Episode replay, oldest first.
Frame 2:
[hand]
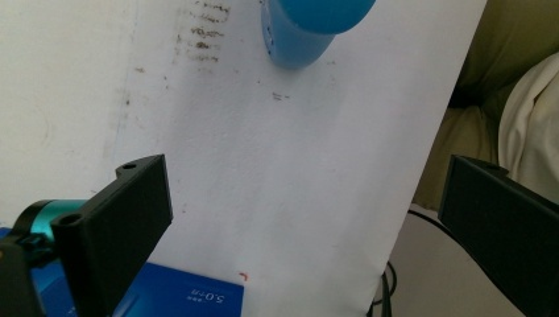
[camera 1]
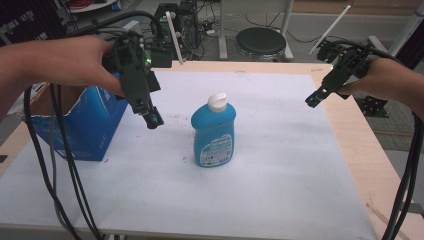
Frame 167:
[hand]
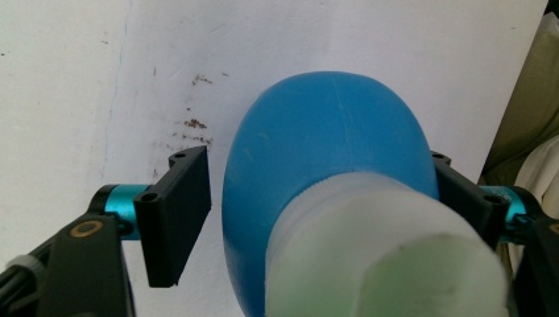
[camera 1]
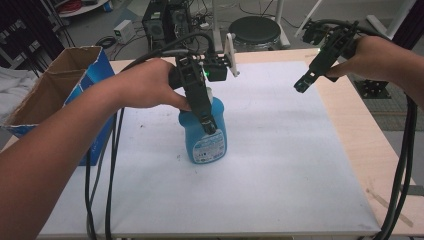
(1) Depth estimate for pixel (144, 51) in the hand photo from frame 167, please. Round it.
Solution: about 0.21 metres
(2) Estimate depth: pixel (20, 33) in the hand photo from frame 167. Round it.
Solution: about 0.20 metres
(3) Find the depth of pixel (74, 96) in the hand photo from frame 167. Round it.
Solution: about 0.21 metres
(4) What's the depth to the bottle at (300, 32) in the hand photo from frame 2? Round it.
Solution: about 0.13 metres
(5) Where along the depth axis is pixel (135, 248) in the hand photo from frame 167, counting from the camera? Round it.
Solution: about 0.23 metres
